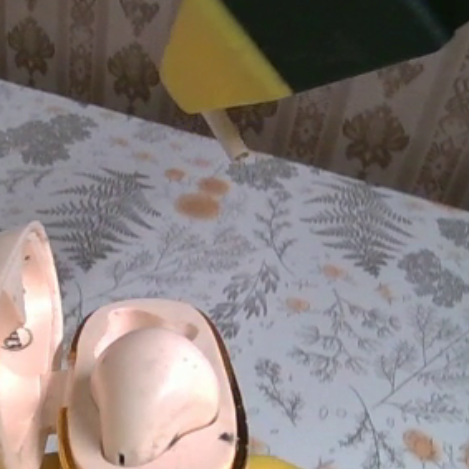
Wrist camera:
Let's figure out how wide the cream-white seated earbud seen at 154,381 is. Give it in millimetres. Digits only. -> 14
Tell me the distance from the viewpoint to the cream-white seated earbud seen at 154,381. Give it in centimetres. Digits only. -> 7.0
